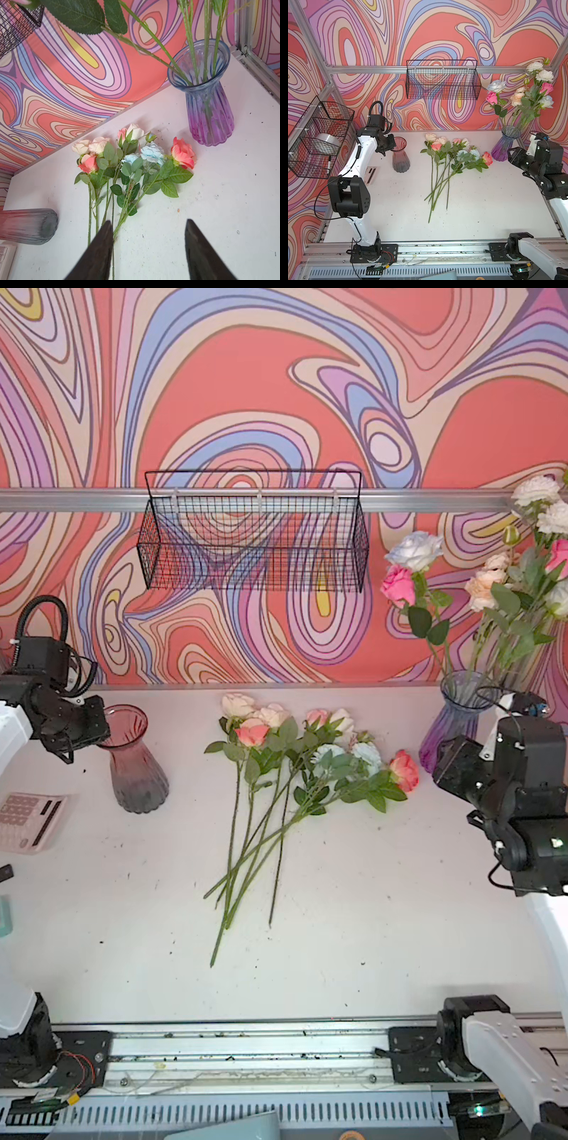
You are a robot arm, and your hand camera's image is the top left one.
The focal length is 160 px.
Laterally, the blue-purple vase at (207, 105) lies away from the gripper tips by 124 mm right.
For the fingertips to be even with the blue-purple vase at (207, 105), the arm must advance 238 mm.
